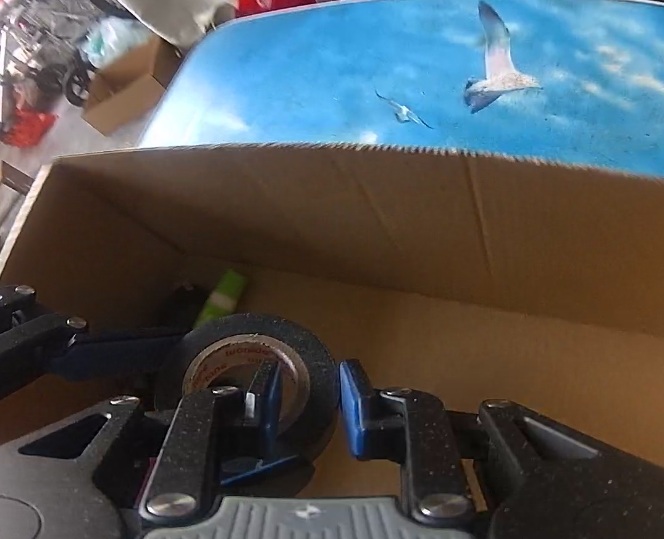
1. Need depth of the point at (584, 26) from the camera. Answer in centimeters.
26.2 centimetres
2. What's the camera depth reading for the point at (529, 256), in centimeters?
16.5 centimetres
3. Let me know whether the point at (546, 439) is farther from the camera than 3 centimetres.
yep
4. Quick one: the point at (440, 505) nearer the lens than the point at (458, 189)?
yep
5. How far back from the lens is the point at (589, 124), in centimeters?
23.8 centimetres
